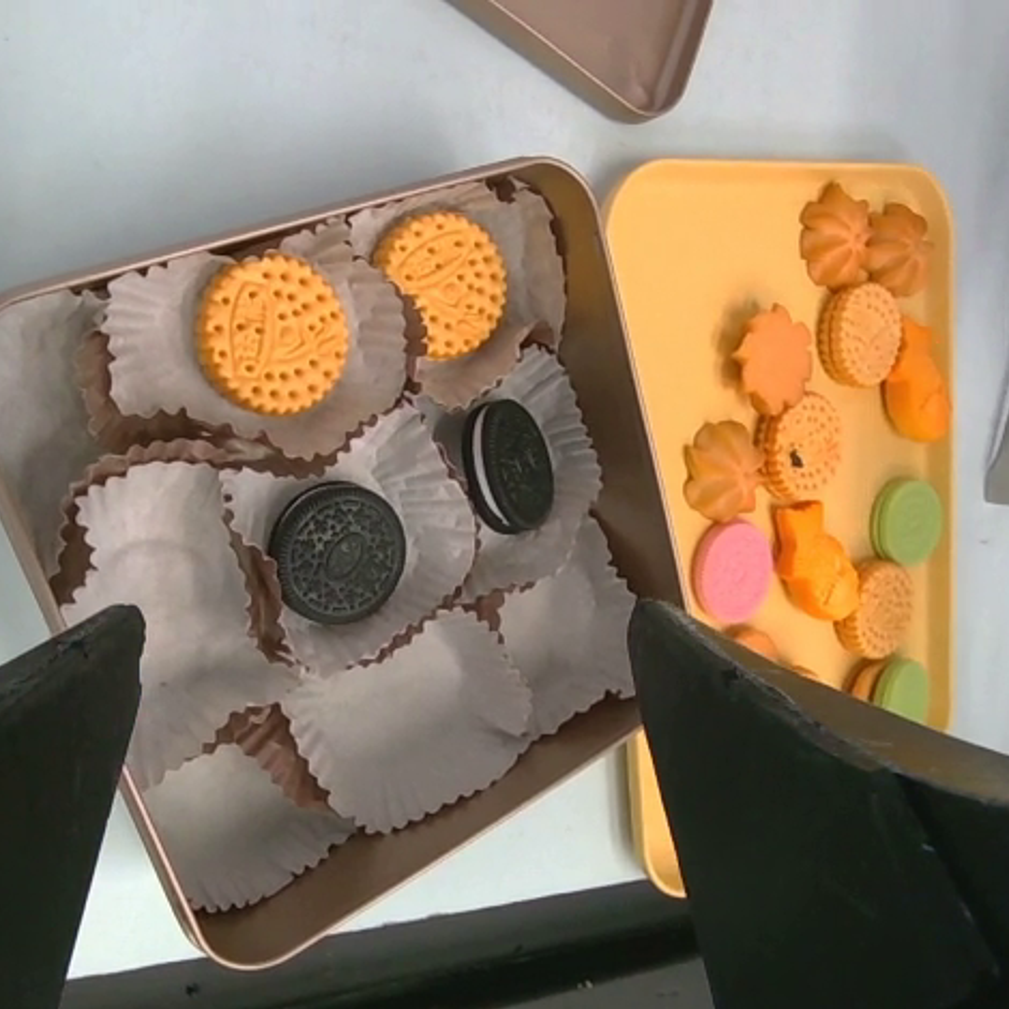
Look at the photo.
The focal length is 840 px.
What horizontal direction, left or right, takes the yellow plastic tray near (698, 230) to the round tan biscuit near (269, 323) in this picture? Return JSON. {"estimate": "left"}
Is the round tan biscuit near (269, 323) wider than what fits between fingers that open to 2.2 centimetres? Return JSON. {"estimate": true}
one word, left or right: which side of the black biscuit near (335, 546) is the yellow plastic tray near (698, 230) on in the picture? Return JSON. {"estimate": "right"}
Which way across the photo must the brown tin near (260, 934) be dragged so that it reaches the yellow plastic tray near (698, 230)? Answer right or left. Return JSON. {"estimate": "right"}
On screen, relative to the brown tin near (260, 934), is the black biscuit near (335, 546) up or down? Return JSON. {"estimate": "up"}
